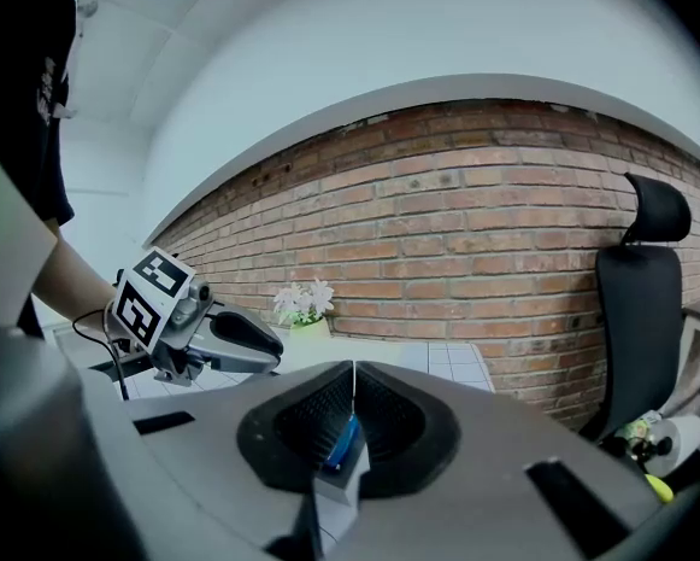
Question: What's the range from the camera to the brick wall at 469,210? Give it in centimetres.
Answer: Approx. 41.4 cm.

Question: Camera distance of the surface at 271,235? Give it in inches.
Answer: Approx. 27.5 in.

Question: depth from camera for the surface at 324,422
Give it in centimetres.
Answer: Approx. 7.2 cm.

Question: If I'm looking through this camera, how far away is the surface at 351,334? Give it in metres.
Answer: Approx. 0.602 m.

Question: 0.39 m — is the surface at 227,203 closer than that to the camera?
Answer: No.

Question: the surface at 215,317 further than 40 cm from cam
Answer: No.

